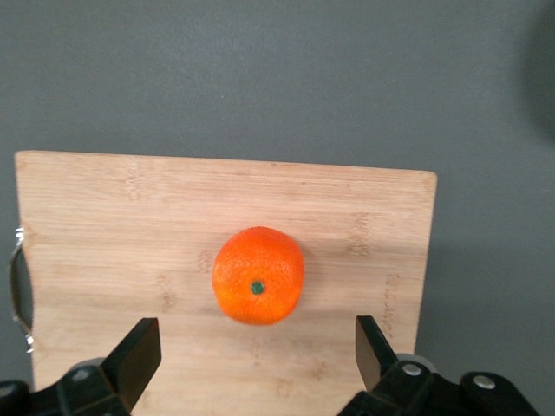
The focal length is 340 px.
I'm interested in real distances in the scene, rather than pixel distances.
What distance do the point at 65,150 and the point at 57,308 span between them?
0.134 m

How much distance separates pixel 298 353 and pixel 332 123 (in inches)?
7.70

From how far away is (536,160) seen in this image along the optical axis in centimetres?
27.4

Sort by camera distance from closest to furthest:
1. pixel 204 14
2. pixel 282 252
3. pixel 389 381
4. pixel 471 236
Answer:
pixel 389 381, pixel 282 252, pixel 204 14, pixel 471 236

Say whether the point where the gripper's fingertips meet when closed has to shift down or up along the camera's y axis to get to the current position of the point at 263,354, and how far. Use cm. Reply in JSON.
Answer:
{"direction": "down", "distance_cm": 6.1}

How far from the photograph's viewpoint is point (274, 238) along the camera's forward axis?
243 mm

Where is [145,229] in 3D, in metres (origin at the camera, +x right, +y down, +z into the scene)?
(-0.109, 0.014, 0.271)

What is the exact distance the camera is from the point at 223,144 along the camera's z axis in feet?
0.893

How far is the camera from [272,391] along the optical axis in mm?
295

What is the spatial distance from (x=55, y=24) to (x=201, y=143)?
14.2 cm

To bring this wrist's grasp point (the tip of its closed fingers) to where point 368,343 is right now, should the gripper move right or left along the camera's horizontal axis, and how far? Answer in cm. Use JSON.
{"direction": "right", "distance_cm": 4.4}

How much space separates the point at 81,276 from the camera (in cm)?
27.8

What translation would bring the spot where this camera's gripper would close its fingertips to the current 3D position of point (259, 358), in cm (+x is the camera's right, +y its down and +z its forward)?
(-0.7, 6.5, 12.5)

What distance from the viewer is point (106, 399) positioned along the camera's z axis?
0.286 feet

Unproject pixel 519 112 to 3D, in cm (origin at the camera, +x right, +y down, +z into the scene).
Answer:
(19.3, -8.0, 26.9)

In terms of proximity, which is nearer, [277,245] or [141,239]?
[277,245]

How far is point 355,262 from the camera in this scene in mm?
274

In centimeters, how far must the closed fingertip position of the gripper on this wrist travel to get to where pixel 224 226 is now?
12.3

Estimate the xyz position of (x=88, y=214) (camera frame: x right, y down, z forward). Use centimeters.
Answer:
(-15.4, 0.2, 26.9)

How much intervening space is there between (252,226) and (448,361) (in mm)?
216

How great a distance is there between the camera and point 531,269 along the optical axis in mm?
288

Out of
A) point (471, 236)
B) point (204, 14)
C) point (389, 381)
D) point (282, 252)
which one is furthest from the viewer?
point (471, 236)

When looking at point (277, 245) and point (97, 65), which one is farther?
point (97, 65)

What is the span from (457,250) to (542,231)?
73mm

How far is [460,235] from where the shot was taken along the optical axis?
0.931 feet

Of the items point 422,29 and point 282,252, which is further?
point 422,29

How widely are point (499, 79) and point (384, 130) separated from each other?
0.325 feet
